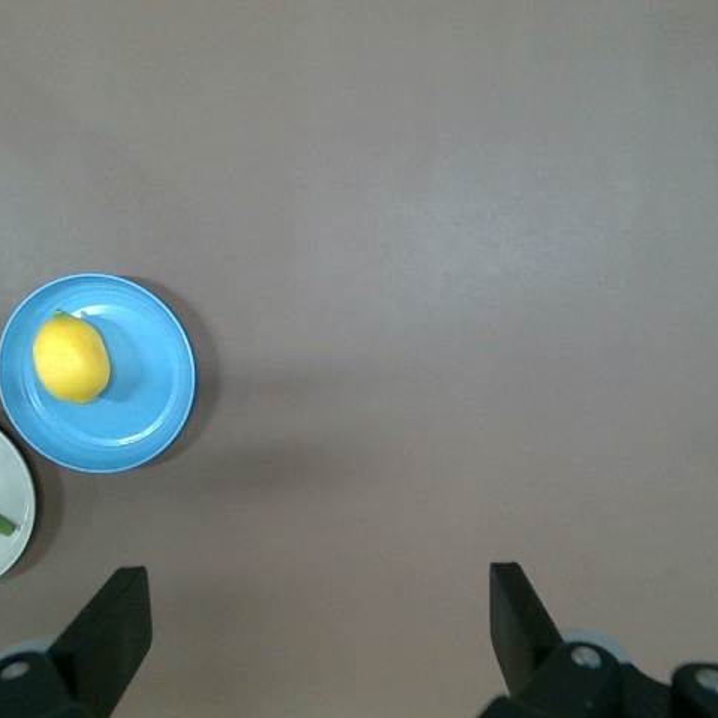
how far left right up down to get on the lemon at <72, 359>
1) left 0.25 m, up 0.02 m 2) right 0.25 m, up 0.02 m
1)
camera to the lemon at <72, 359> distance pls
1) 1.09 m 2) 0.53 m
2)
